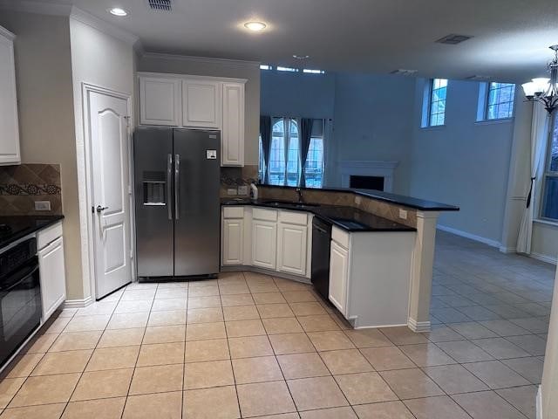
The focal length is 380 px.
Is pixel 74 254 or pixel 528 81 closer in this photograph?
pixel 74 254

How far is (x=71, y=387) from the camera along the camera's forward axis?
2.35 meters

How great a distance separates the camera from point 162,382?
7.93ft

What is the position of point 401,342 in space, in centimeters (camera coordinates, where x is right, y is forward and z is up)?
(99, 304, -108)

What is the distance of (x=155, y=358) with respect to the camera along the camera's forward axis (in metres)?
2.70

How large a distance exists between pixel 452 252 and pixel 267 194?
3.28 meters

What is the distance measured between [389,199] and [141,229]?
106 inches

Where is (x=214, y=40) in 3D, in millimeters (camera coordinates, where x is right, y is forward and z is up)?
(-700, 4043, 1818)

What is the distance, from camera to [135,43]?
13.4ft

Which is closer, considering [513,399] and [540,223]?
[513,399]

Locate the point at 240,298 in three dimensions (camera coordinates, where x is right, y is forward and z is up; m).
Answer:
(-0.40, 3.88, -0.92)

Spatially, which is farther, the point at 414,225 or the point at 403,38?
the point at 403,38

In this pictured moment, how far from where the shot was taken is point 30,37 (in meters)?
3.20

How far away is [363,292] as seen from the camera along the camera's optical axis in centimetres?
321

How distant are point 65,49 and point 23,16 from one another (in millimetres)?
402

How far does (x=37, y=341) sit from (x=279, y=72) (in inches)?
319

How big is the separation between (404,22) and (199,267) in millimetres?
3297

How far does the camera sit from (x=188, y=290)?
4102 millimetres

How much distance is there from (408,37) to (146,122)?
3.01 m

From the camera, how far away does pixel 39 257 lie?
2.92 m

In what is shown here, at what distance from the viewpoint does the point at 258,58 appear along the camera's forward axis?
15.6 feet

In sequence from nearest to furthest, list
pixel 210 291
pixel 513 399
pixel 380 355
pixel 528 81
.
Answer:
pixel 513 399
pixel 380 355
pixel 210 291
pixel 528 81

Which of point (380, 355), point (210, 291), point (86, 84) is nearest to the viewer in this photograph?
point (380, 355)
